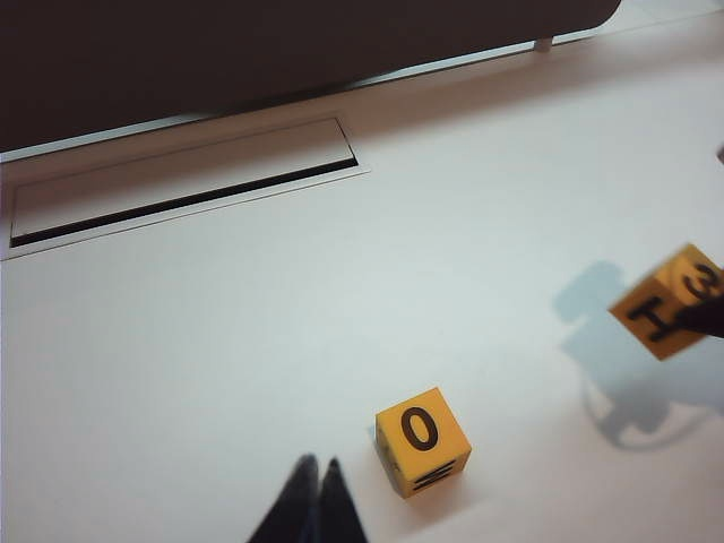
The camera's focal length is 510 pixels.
| the spot at (696, 483) depth estimate | 38.4 centimetres |
| depth to the spot at (6, 217) | 56.2 centimetres |
| the spot at (680, 239) depth value | 52.5 centimetres |
| closer one (the spot at (74, 322), the spot at (614, 115)) | the spot at (74, 322) |
| the spot at (74, 322) distance from the spot at (696, 483) | 53.9 centimetres |
| the spot at (14, 109) z-depth | 55.5 centimetres |
